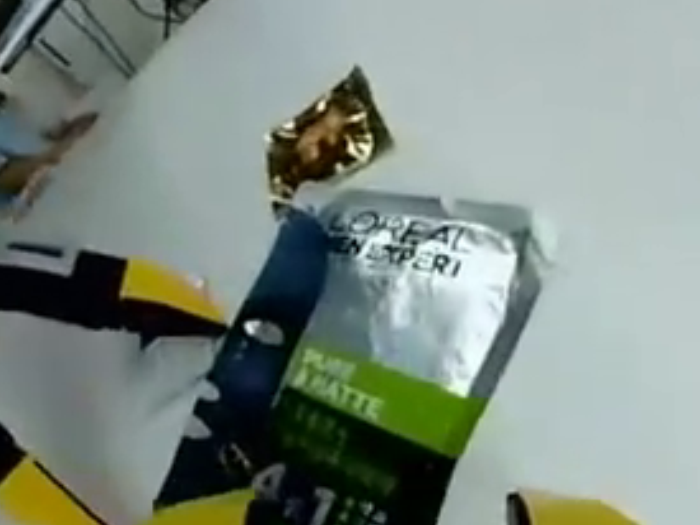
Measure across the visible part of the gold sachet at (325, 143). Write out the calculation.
Physical span: about 6.3 cm
Edges: (268, 185), (375, 107)
Span in pixels = sqrt((375 - 268)^2 + (185 - 107)^2) = 132 px
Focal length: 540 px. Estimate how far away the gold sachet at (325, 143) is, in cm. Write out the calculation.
Depth = focal length * physical span / span in pixels = 540 * 6.3 / 132 = 25.8 cm
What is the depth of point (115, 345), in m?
0.262
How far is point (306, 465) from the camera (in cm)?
16.7
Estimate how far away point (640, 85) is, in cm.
17.2
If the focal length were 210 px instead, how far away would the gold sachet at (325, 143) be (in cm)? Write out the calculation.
Depth = focal length * physical span / span in pixels = 210 * 6.3 / 132 = 10.0 cm
